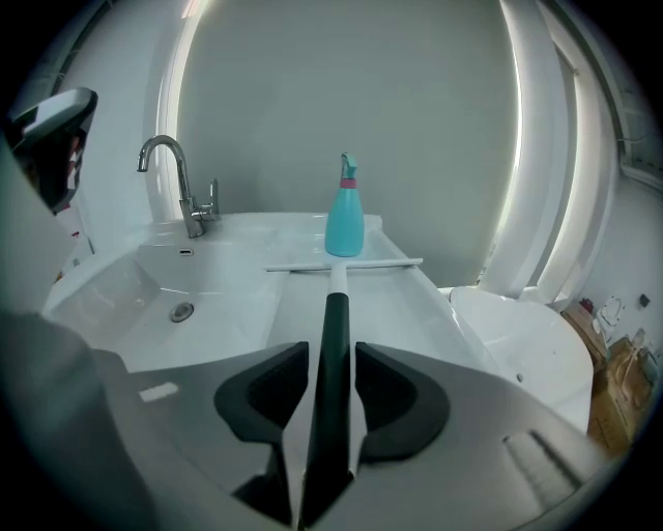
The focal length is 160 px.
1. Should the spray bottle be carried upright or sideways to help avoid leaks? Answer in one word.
Upright
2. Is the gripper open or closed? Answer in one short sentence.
The gripper is mostly closed, with its jaws on either side of a dark handle.
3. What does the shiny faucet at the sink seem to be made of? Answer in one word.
Metal
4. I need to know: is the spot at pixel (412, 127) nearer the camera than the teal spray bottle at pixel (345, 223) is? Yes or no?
No
